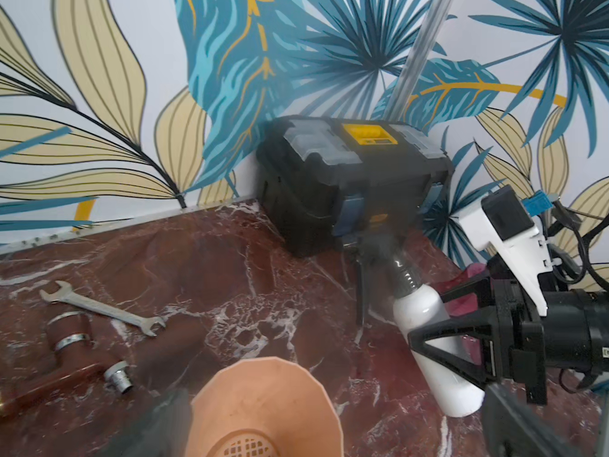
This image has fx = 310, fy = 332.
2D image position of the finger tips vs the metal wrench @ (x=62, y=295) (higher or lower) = lower
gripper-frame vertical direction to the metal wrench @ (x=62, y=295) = down
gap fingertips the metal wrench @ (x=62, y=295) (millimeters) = 447
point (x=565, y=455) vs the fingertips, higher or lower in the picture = lower
